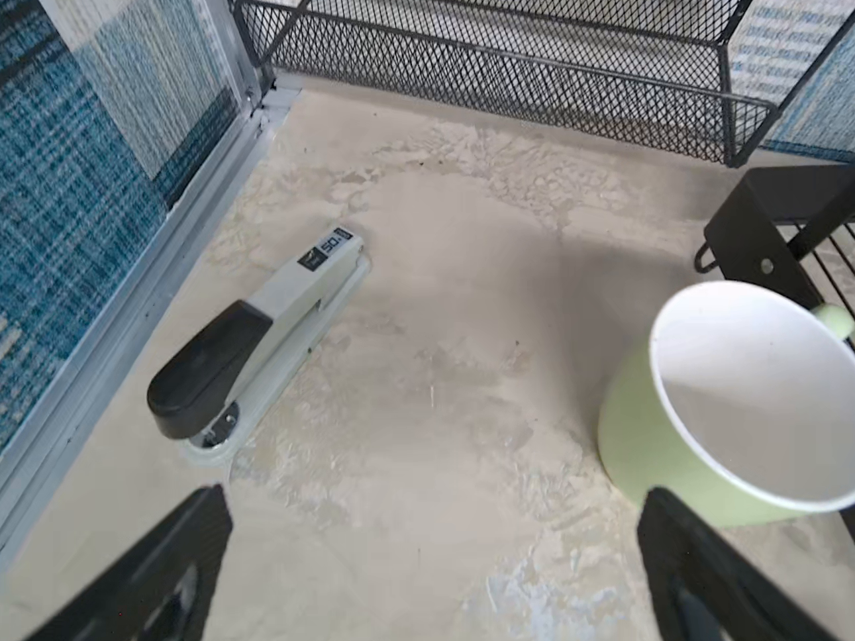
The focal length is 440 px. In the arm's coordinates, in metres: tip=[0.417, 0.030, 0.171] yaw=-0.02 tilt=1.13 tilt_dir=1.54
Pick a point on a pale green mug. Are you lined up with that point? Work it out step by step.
Pale green mug: pixel (640, 425)
Spot straight below the gripper: (425, 578)
Error right in the image ≈ 0.087 m
Error up in the image ≈ 0.045 m
Image right, in the arm's axes = (cos(yaw), sin(yaw)) = (cos(-0.02), sin(-0.02)) = (1.000, -0.020)
Image up, in the arm's axes = (-sin(yaw), cos(yaw)) = (0.020, 1.000)
Move = error right * image right + error up * image up = 0.087 * (1.000, -0.020) + 0.045 * (0.020, 1.000) = (0.088, 0.043) m
Goal = tip + move = (0.417, 0.030) + (0.088, 0.043) = (0.505, 0.073) m
Length of the move = sqrt(0.088^2 + 0.043^2) = 0.098 m
Lined up (within 0.02 m)? 0.098 >= 0.02, so no
